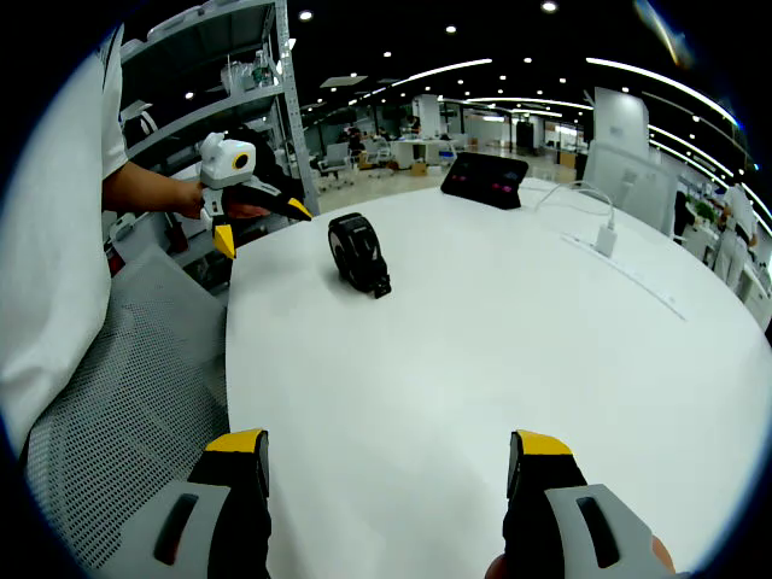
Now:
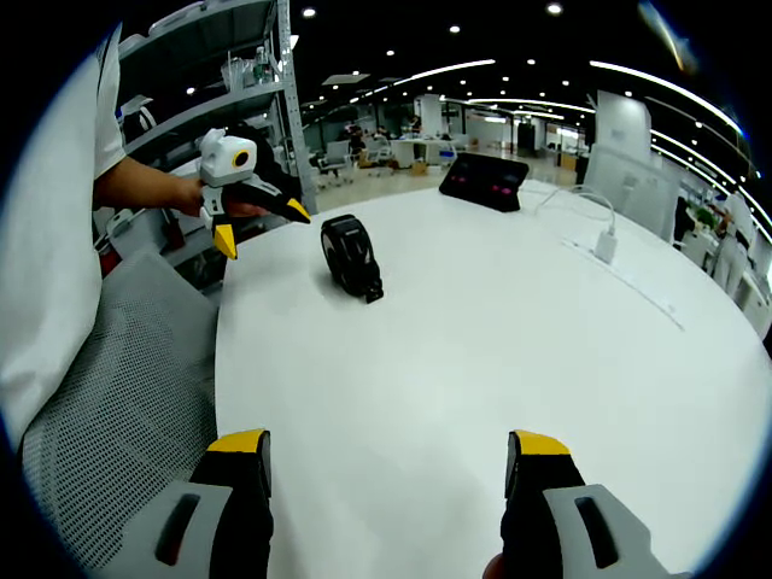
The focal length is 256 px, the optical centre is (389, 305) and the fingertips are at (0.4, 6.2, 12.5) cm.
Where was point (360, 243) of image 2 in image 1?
[367, 239]
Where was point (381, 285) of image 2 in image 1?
[388, 281]
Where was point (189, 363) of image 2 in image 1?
[200, 361]
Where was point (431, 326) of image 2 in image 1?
[437, 320]
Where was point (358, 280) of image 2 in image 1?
[366, 276]
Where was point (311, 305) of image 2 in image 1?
[318, 303]
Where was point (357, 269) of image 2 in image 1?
[365, 266]
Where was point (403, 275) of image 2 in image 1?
[408, 273]
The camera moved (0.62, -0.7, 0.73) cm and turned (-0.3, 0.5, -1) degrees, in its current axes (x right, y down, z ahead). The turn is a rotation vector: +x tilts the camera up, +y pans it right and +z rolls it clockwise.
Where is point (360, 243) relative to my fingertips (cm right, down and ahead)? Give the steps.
Same point in image 1: (367, 239)
Lens distortion: small
Without the rotation = (367, 239) rotated by (0.3, -0.5, 1) degrees = (366, 237)
Shift in x = 366 − 360 = 6 px, too small to triangulate
Depth ≈ 28.4 cm
Right of the camera ≈ -3.3 cm
Down from the camera ≈ -7.2 cm
Offset = (right, down, depth) − fingertips = (-3.3, -7.2, 28.4) − (0.4, 6.2, 12.5) = (-3.7, -13.4, 15.9) cm
Between the fingers? no
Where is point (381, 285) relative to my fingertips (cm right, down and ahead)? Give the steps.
Same point in image 1: (388, 281)
Lens distortion: small
Without the rotation = (388, 281) rotated by (0.3, -0.5, 1) degrees = (386, 280)
Shift in x = 386 − 381 = 5 px, too small to triangulate
Depth ≈ 30.4 cm
Right of the camera = (x − centre x) × depth / focal length = (381 − 389) × 30.4 / 256 = -0.9 cm
Down from the camera = (y − centre y) × depth / focal length = (285 − 305) × 30.4 / 256 = -2.4 cm
Offset = (right, down, depth) − fingertips = (-0.9, -2.4, 30.4) − (0.4, 6.2, 12.5) = (-1.3, -8.6, 17.9) cm
Between the fingers? no
